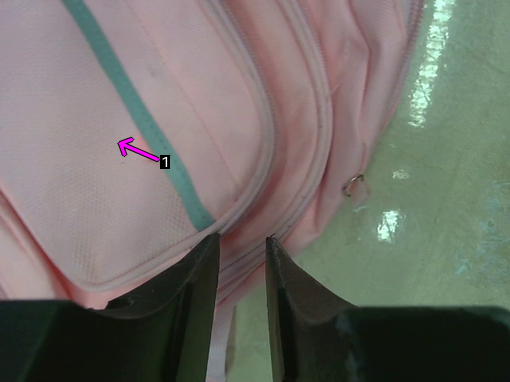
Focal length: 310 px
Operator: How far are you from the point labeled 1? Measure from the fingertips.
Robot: Straight-line range from the fingertips to the point labeled 1: 8.2 centimeters.
